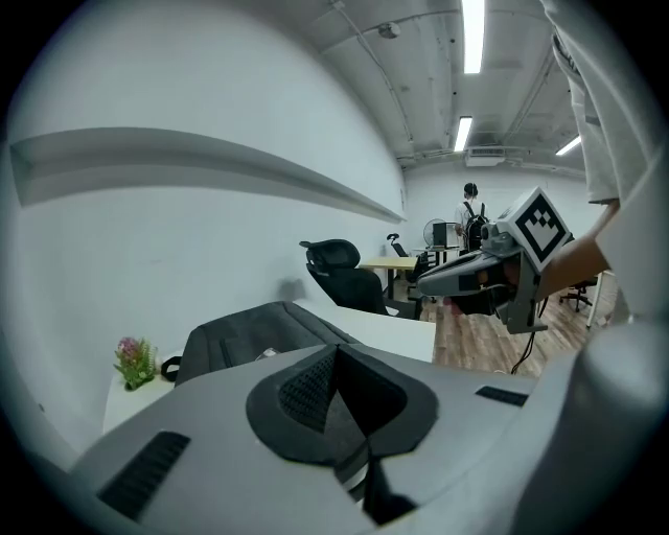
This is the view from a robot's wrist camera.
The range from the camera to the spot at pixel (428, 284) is 18.2 cm.
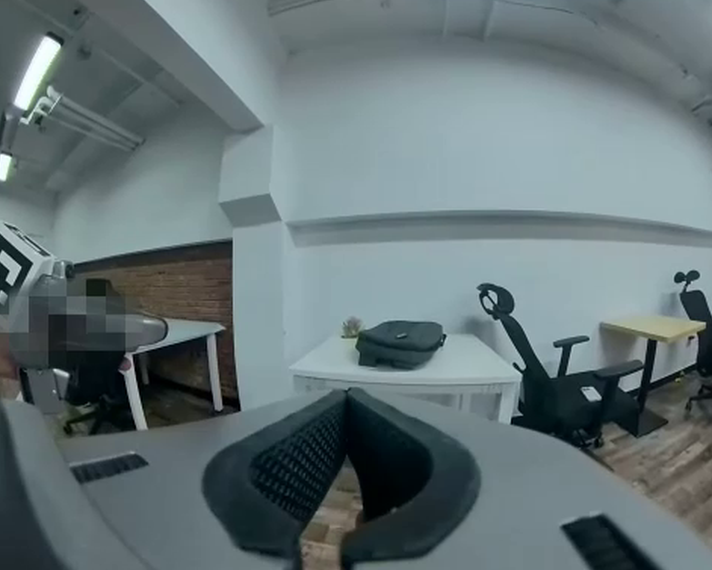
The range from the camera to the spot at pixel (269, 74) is 129.4 cm.
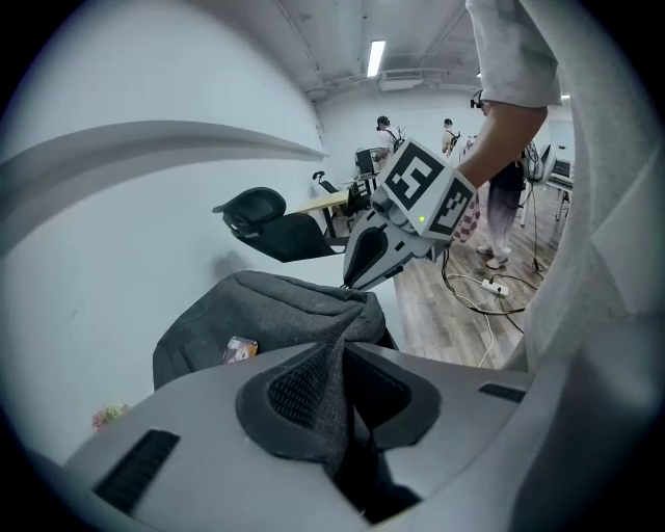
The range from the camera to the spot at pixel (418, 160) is 11.8 cm.
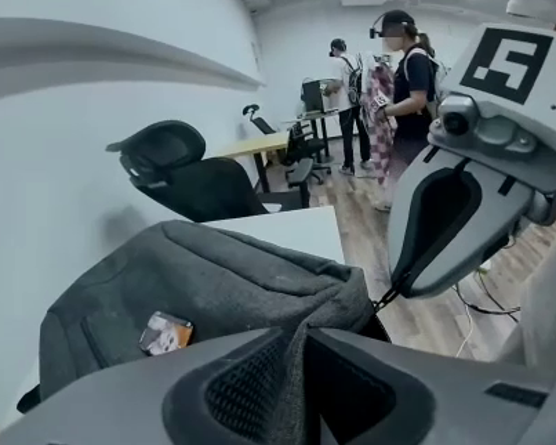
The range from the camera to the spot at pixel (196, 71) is 146.4 cm.
